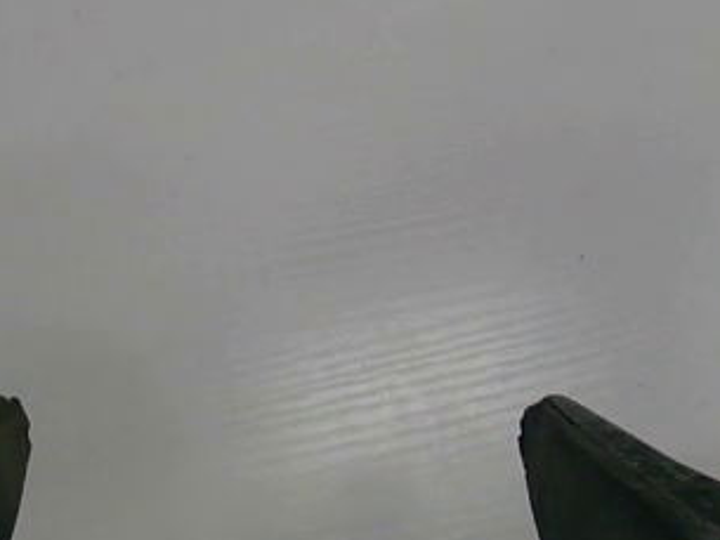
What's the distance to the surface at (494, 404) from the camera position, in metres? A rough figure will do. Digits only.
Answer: 0.28
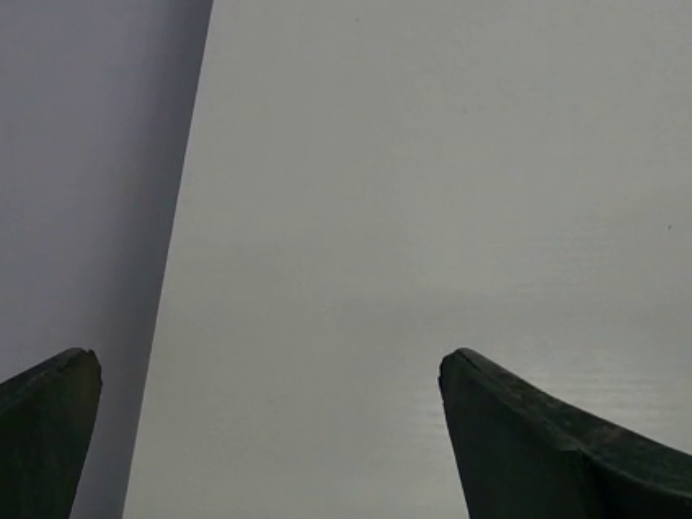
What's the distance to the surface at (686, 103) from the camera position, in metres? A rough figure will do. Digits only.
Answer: 0.31
